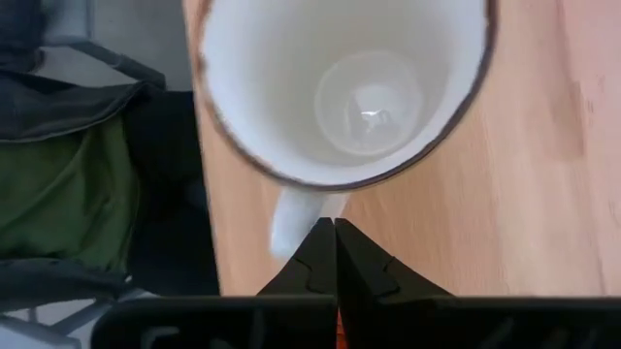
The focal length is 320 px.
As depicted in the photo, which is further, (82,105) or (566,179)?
(82,105)

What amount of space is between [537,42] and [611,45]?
0.058 m

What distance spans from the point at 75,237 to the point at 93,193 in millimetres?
78

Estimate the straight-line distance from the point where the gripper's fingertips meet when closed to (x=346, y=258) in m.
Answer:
0.029

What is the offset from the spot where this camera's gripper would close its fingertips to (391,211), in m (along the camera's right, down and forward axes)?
(0.043, 0.004, 0.091)

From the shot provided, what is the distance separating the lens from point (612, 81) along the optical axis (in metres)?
0.284

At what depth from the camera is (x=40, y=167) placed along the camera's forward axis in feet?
1.565

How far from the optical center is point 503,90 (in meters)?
0.310

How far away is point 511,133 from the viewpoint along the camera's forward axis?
30.9 cm

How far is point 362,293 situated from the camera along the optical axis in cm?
7.0

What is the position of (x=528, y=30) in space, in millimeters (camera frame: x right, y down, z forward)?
(215, -142, 301)

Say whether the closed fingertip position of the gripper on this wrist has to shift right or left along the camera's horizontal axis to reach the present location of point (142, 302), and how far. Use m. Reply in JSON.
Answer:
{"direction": "left", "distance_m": 0.029}

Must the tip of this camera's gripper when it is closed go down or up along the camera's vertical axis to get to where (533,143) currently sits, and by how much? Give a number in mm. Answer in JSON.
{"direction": "up", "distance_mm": 50}

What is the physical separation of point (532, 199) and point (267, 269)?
0.267m

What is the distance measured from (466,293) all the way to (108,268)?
636mm

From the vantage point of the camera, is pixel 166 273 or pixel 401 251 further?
pixel 166 273

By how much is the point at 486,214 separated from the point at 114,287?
0.706m

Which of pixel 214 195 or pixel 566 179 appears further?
pixel 566 179

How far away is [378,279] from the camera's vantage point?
2.54 inches

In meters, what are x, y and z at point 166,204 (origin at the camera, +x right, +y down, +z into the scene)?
(-0.300, 0.059, 0.664)

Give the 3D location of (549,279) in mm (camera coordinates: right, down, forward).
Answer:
(238, 102, 305)

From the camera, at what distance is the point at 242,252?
0.231 metres

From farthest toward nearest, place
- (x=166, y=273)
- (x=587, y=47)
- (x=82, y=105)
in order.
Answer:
(x=166, y=273) → (x=82, y=105) → (x=587, y=47)

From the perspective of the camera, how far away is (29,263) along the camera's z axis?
0.498 meters

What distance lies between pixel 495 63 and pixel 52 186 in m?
0.617

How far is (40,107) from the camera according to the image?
0.524m

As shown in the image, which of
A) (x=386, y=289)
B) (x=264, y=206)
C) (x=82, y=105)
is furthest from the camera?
(x=82, y=105)
